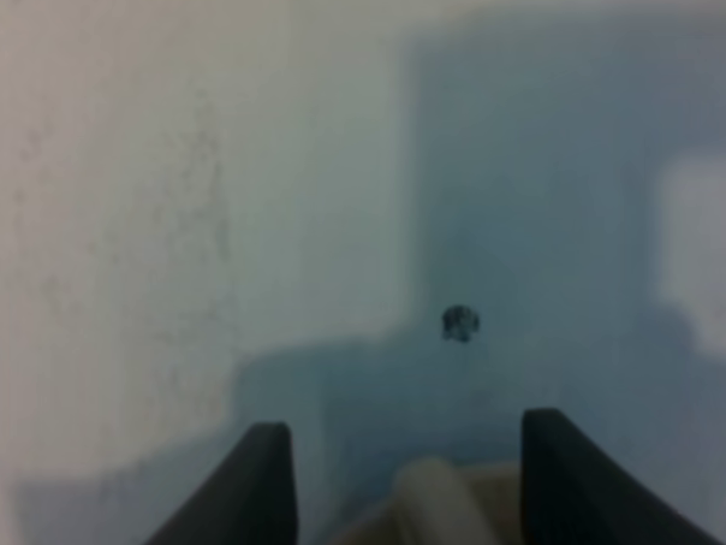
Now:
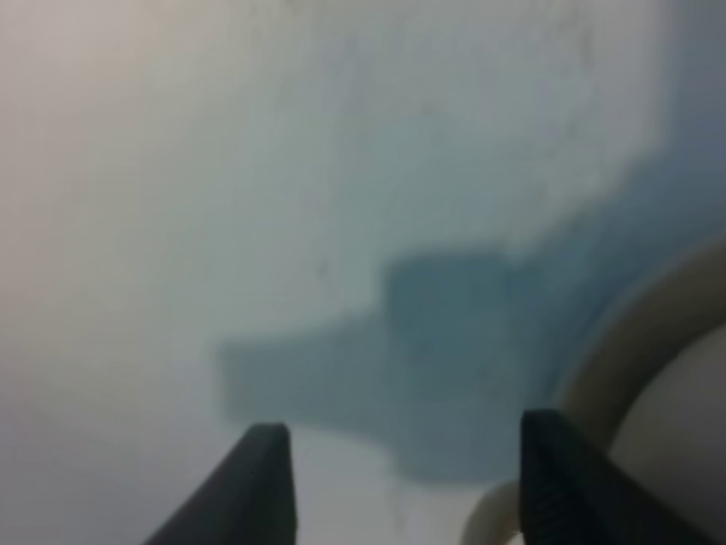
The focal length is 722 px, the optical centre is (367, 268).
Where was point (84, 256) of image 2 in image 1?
out of view
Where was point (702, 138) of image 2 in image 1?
[331, 340]
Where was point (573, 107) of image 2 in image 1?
[207, 303]
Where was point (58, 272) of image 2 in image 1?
out of view
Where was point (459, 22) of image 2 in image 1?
[85, 211]
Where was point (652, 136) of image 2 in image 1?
[284, 335]
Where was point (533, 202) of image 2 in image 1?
[165, 394]
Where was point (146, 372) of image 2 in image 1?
out of view
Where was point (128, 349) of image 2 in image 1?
out of view
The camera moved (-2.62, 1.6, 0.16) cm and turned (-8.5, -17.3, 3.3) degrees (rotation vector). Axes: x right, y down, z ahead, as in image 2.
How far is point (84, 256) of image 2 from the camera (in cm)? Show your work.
In image 1: out of view, so can't triangulate
Estimated depth ≈ 14.3 cm
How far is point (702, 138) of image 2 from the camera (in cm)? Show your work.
In image 1: (331, 340)
Lens distortion: small
Corrected for the turn = (331, 340) rotated by (8.5, 17.3, -3.3) degrees = (554, 228)
Disparity in x = 554 - 702 = -148 px
Pixels from centre = 554 - 367 = 187 px
Depth = (focal length * move right - pixels from centre * move ahead) / disparity = (722 * (-2.62) - 187 * 0.16) / (-148) = (-1891.64 - 29.92) / (-148) = -1921.56 / (-148) = 13.0 cm
